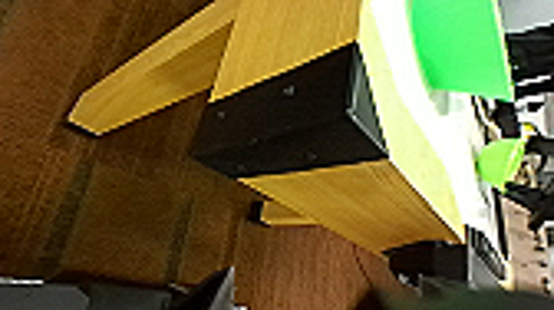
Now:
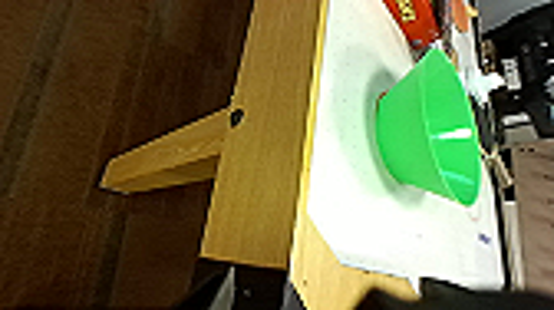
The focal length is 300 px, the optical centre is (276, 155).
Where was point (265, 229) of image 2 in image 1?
[312, 29]
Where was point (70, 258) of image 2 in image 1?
[21, 200]
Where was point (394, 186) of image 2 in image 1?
[426, 83]
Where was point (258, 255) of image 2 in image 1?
[303, 56]
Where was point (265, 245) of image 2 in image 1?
[313, 42]
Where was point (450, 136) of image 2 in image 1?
hidden
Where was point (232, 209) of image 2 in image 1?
[258, 40]
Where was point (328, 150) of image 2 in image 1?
out of view
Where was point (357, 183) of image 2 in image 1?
[400, 47]
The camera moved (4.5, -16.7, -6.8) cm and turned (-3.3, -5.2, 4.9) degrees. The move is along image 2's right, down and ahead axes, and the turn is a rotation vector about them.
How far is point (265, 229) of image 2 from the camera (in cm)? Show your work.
Match in image 1: (312, 29)
Lens distortion: small
With the camera's turn undone = (312, 29) rotated by (3.3, 5.2, -4.9) degrees = (329, 2)
Disparity in y = 2 - 229 = -227 px
Pixels from centre = 2 - 155 = -153 px
Depth = (focal length * move down - pixels from centre * move ahead) / disparity = (300 * (-16.7) - (-153) * (-6.8)) / (-227) = (-5010 - 1040.4) / (-227) = -6050.4 / (-227) = 26.7 cm
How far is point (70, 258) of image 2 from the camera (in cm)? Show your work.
Match in image 1: (21, 200)
Lens distortion: small
With the camera's turn undone = (21, 200) rotated by (3.3, 5.2, -4.9) degrees = (70, 199)
Disparity in y = 199 - 258 = -59 px
Pixels from centre = 199 - 155 = 44 px
Depth = (focal length * move down - pixels from centre * move ahead) / disparity = (300 * (-16.7) - 44 * (-6.8)) / (-59) = (-5010 - (-299.2)) / (-59) = -4710.8 / (-59) = 79.8 cm
